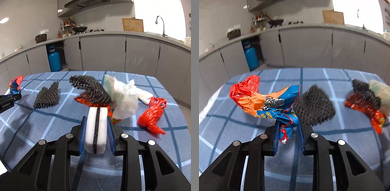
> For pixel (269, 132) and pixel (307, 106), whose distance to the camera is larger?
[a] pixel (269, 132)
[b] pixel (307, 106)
b
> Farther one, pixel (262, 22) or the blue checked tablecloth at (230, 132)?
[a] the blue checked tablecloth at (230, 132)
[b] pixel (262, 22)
b
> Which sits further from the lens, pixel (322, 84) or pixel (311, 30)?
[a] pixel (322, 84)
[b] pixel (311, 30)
b
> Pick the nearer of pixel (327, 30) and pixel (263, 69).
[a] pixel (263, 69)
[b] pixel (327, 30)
b
